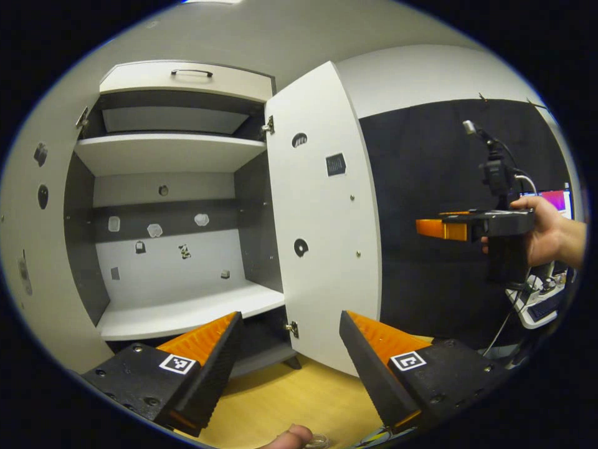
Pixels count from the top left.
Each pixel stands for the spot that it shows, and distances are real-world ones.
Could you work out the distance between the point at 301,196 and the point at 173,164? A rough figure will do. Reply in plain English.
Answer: It comes to 382 millimetres.
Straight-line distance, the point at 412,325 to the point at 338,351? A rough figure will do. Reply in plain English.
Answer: The distance is about 890 millimetres.
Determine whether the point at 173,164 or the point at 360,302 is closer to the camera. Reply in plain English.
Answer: The point at 360,302 is nearer the lens.
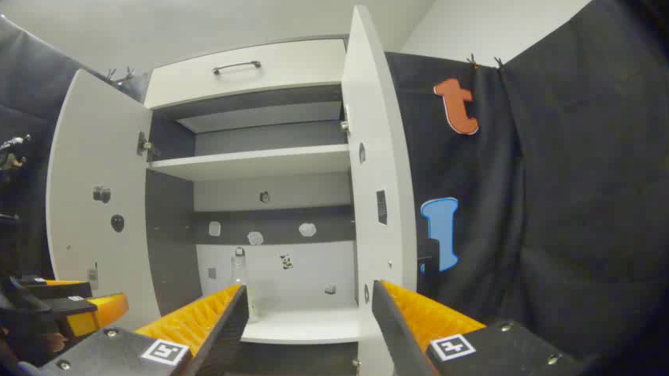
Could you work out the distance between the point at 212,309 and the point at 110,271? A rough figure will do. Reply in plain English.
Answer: It comes to 407 millimetres.
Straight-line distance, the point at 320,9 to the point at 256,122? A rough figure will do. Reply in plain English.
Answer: The distance is about 1722 millimetres.
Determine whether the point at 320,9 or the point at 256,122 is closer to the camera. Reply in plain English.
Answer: The point at 256,122 is nearer the lens.
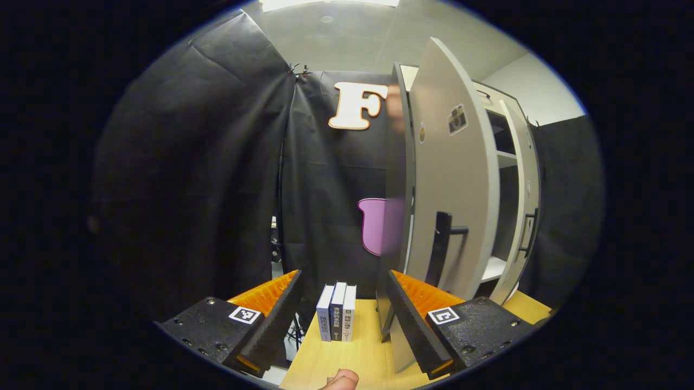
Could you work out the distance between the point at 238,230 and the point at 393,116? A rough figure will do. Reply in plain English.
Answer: It comes to 649 millimetres.
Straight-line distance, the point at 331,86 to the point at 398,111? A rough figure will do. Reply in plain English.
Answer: The distance is about 475 millimetres.
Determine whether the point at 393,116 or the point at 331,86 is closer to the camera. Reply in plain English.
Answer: The point at 393,116 is nearer the lens.
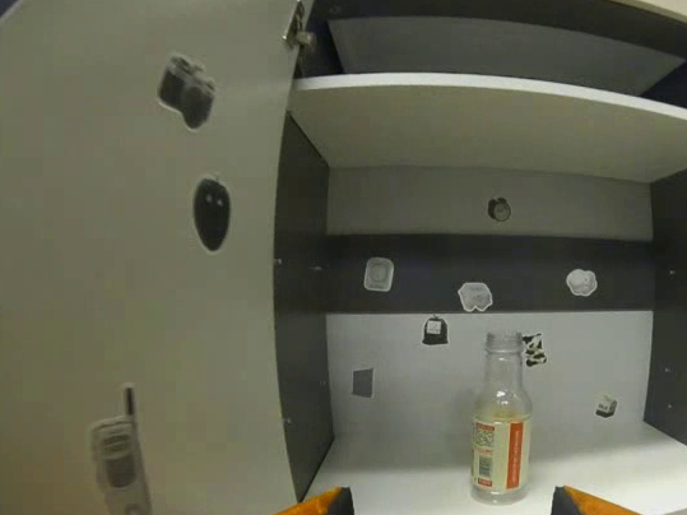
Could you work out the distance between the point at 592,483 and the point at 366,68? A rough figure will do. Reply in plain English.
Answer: It comes to 673 millimetres.
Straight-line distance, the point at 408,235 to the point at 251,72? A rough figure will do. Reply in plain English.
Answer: The distance is about 348 millimetres.
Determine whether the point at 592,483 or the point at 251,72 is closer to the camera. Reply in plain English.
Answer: The point at 251,72 is nearer the lens.
